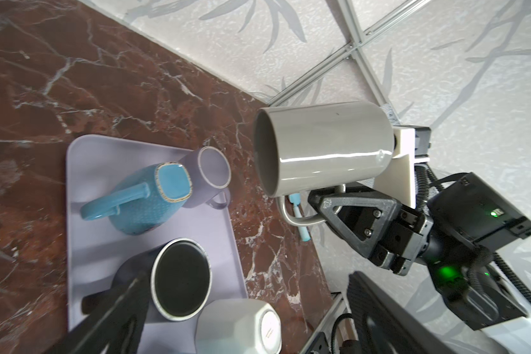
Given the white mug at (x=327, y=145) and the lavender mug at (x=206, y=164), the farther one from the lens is the lavender mug.
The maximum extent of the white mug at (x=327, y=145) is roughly 5.1 inches.
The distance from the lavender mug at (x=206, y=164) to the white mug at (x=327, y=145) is 8.8 inches.
